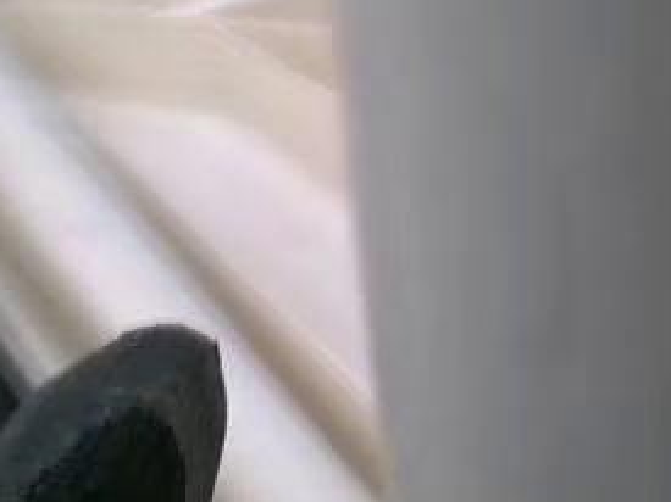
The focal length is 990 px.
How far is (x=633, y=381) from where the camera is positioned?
2.97 inches

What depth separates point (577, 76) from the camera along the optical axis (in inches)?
2.77

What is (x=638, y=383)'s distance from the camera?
75 millimetres

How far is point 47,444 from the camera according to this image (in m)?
0.07

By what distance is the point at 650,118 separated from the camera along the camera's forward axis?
2.42 inches

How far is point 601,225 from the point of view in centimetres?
7.3

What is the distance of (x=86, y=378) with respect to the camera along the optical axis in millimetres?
84

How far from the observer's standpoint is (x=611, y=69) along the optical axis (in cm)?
6.8

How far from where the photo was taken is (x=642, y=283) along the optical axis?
0.236 feet
